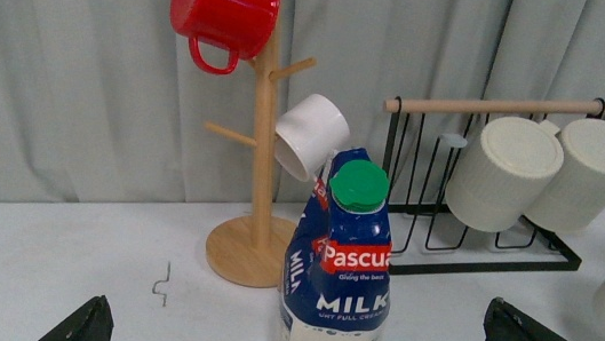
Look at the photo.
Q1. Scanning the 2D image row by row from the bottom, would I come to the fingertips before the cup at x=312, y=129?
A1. yes

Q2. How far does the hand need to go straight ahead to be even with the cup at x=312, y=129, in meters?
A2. 0.359 m

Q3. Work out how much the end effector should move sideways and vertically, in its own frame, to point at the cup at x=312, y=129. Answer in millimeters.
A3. 56 mm right / 95 mm down

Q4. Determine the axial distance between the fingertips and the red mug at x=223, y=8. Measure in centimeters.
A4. 30.4 cm

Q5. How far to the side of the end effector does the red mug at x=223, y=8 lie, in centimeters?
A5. 2.8 cm left

